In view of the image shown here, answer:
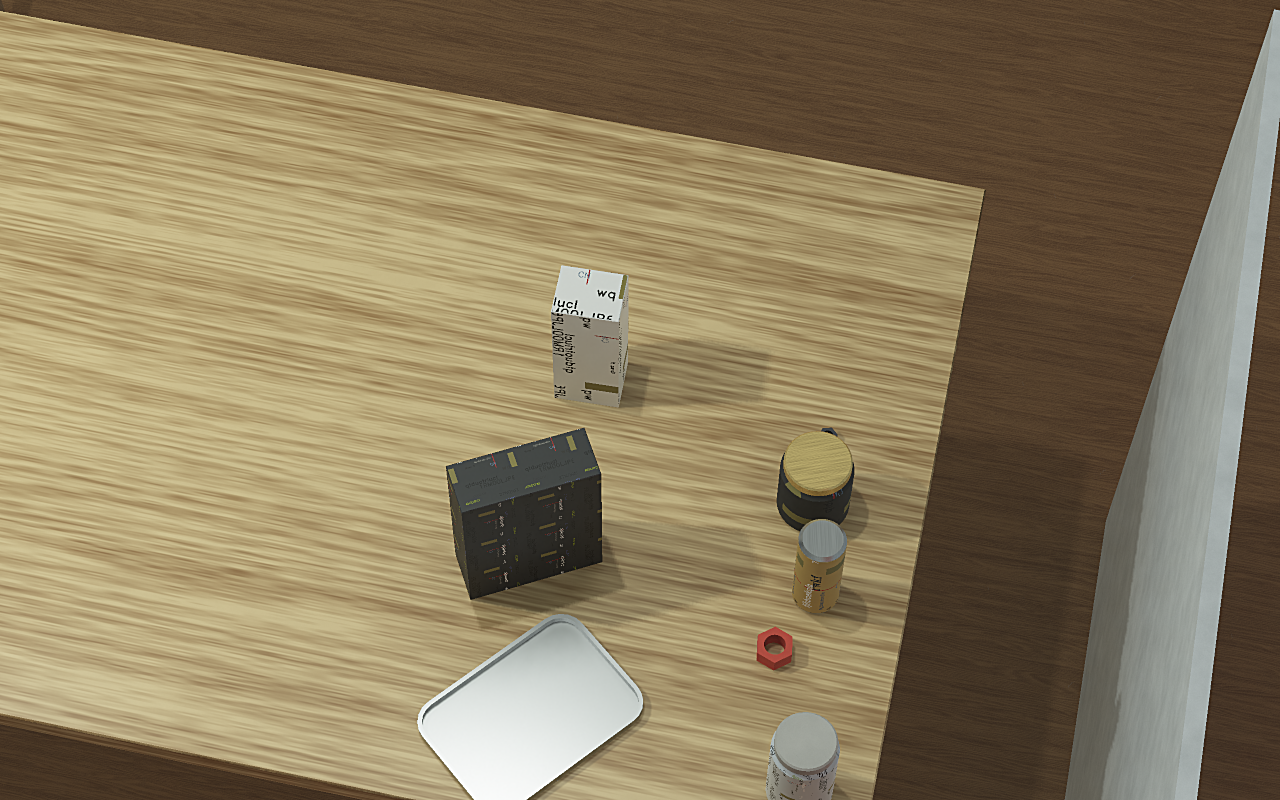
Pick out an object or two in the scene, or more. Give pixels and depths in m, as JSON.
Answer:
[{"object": "box", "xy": [590, 335], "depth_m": 3.070}]

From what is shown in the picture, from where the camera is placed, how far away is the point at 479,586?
3.05 m

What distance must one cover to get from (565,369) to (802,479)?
1.029 ft

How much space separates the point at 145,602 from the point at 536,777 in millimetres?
491

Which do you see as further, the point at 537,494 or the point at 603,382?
the point at 603,382

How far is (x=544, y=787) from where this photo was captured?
294.7cm

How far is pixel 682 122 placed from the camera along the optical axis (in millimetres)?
4373

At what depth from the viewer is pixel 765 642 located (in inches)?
119.43

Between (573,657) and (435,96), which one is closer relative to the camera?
(573,657)

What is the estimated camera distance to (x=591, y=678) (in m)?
3.02

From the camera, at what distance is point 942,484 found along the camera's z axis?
404.0 centimetres

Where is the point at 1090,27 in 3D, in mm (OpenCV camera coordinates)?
(739, -611, 4476)

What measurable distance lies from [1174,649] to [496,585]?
76.4cm

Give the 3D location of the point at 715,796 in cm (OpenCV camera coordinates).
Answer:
(8.2, 42.9, 295.2)

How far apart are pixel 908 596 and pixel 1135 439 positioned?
796 millimetres

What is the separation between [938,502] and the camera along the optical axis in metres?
4.03

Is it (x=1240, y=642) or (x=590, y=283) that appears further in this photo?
(x=1240, y=642)

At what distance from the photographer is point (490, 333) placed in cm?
324.9
